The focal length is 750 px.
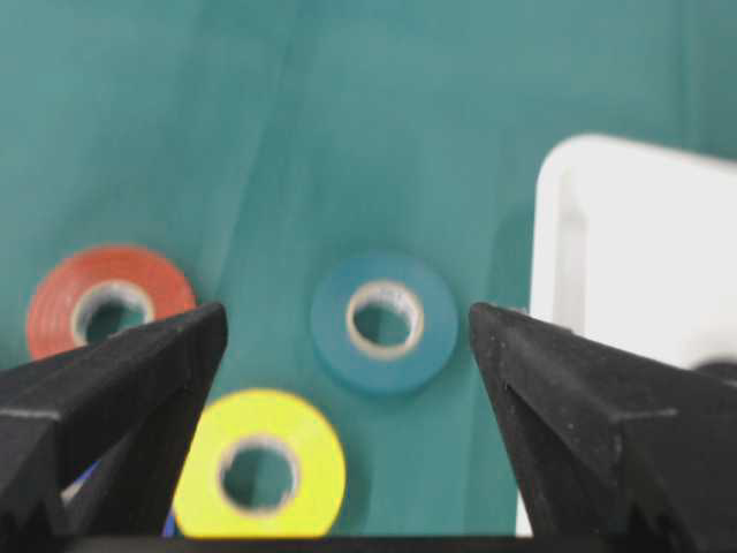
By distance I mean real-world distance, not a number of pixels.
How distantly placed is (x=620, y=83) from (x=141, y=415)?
40.6cm

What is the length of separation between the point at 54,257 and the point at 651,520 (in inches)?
13.08

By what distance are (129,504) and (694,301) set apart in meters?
0.347

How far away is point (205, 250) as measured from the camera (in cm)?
36.8

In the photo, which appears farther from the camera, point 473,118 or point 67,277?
point 473,118

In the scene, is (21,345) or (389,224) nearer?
(21,345)

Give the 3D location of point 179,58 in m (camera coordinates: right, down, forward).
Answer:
(-0.102, -0.125, 0.408)

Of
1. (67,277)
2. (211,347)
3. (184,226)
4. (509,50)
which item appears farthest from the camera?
(509,50)

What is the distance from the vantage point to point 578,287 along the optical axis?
0.385m

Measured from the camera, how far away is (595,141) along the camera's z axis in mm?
372

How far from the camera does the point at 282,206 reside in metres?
0.382

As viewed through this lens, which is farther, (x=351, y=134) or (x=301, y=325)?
(x=351, y=134)

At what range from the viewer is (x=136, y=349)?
0.113 meters

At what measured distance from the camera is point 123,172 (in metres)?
0.378

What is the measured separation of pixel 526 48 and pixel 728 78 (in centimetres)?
12.8

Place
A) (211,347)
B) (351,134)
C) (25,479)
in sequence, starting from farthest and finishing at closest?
(351,134) > (211,347) > (25,479)

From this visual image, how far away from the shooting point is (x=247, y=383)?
34.7 centimetres

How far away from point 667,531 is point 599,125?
0.385 m

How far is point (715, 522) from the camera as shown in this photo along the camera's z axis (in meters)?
0.078

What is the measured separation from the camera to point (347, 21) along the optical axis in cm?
43.4

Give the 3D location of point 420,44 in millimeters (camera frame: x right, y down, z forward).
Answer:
(32, -141, 434)

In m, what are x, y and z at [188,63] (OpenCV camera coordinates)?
(-0.097, -0.122, 0.408)

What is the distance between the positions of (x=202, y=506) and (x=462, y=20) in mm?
312
